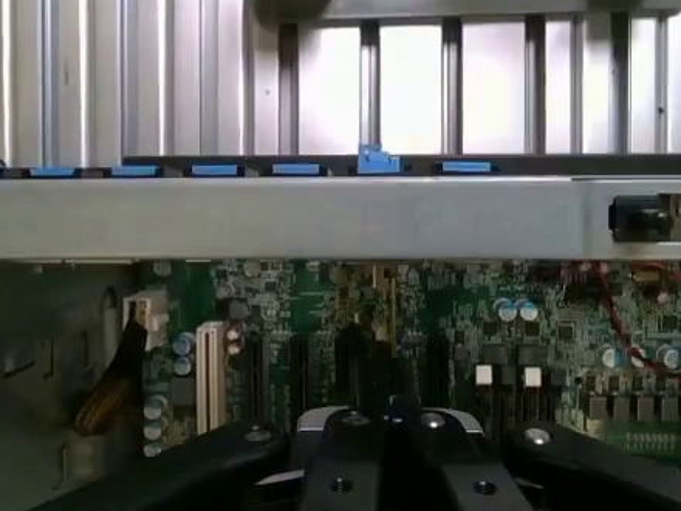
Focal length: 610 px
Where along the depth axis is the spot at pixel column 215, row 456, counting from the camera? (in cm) 10.2
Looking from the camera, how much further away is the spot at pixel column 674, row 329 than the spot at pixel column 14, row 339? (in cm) 7.7
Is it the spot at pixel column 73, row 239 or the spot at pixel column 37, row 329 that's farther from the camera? spot at pixel column 37, row 329
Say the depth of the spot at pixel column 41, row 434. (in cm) 21.5
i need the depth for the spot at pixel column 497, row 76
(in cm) 28.7
